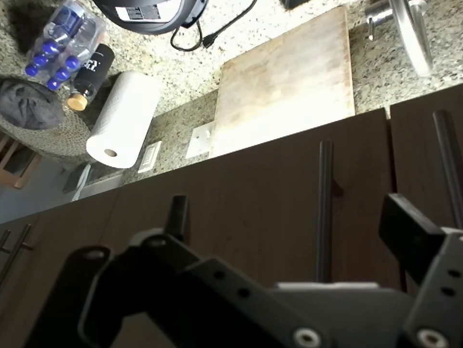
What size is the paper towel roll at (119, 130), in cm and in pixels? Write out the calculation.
Physical size ≈ 32.5 cm
Opposite edges: (106, 165), (141, 73)
Apparent size = √((141 − 106)² + (165 − 73)²) = 98 px
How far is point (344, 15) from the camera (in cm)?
84.4
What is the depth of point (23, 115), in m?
1.176
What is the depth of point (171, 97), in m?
1.247
